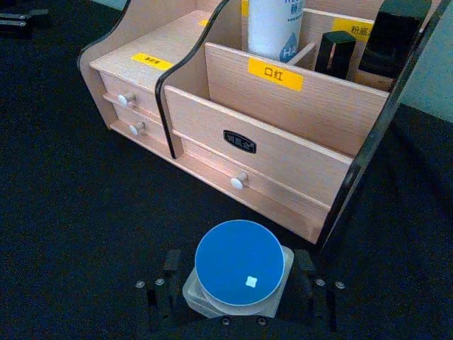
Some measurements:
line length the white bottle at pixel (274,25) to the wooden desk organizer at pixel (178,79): 9 cm.
